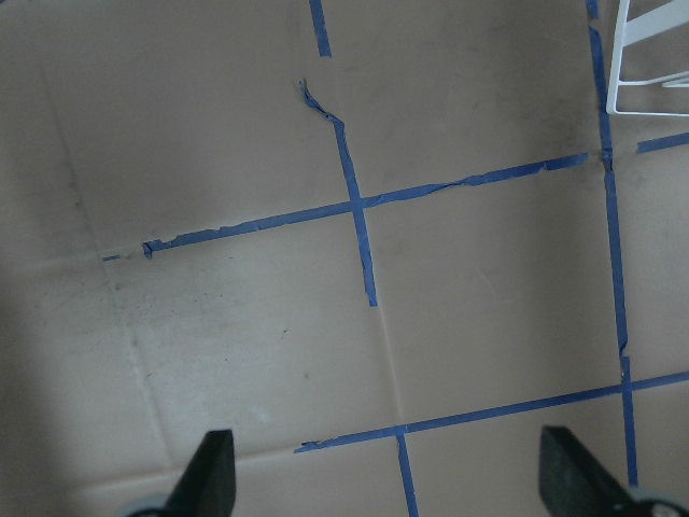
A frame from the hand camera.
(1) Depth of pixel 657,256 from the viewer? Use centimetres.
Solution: About 48.5 centimetres.
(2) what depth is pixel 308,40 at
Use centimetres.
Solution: About 44.1 centimetres.
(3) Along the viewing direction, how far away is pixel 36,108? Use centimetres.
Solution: About 45.0 centimetres.
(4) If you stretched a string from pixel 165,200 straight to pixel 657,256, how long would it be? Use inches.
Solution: About 18.8 inches.
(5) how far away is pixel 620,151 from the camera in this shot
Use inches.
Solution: About 18.2 inches.
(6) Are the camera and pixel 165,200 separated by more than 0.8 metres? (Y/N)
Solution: N.
